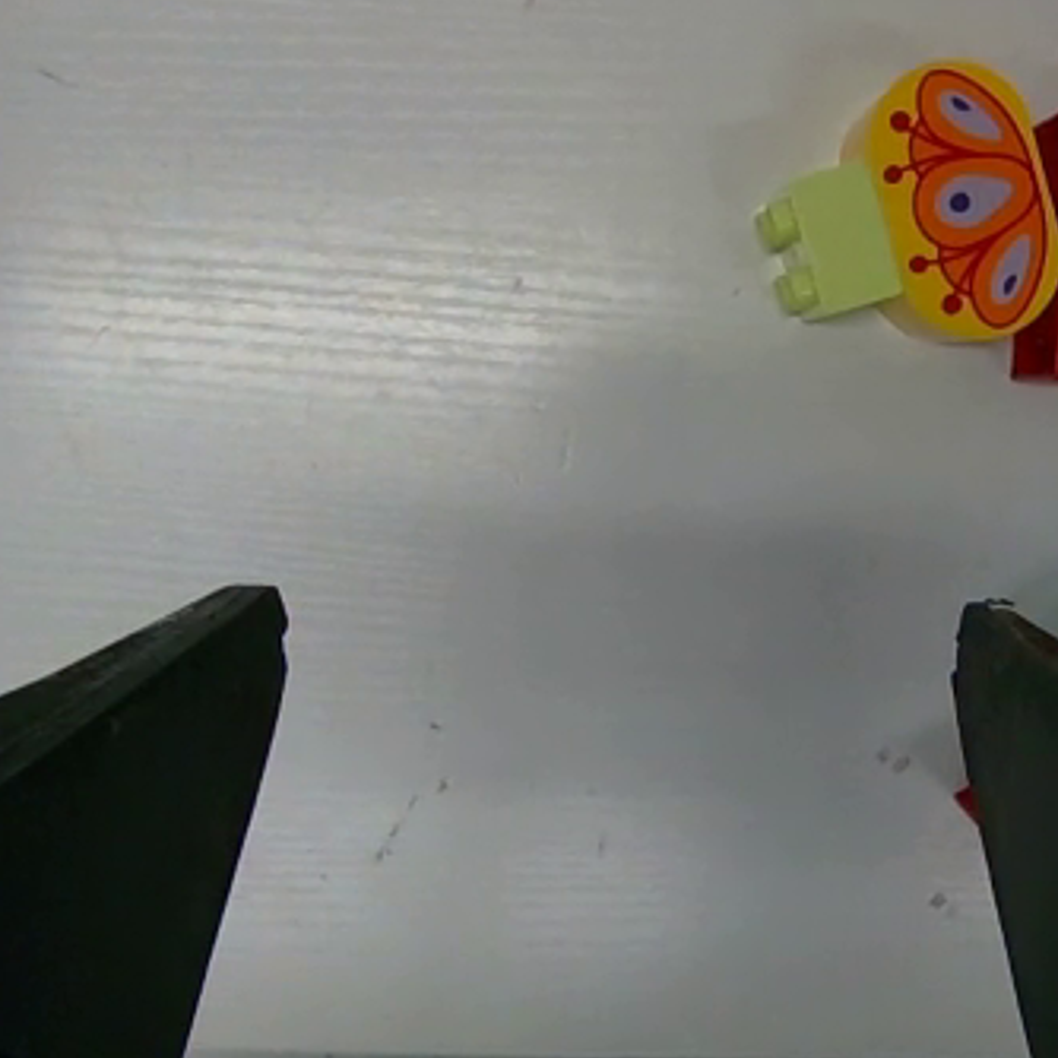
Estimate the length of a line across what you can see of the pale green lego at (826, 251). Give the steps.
Physical span ≈ 3.2 cm
Edge pixels: (805, 175), (844, 312)
Apparent span = √((844 − 805)² + (312 − 175)²) = 142 px
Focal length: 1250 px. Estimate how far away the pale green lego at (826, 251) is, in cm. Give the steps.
Depth = focal length × physical span / apparent span = 1250 × 3.2 / 142 = 28.2 cm
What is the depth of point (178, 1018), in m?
0.120
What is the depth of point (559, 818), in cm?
31.8
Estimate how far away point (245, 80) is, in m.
0.298
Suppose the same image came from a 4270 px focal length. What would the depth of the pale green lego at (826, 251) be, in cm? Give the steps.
Depth = focal length × physical span / apparent span = 4270 × 3.2 / 142 = 96.2 cm
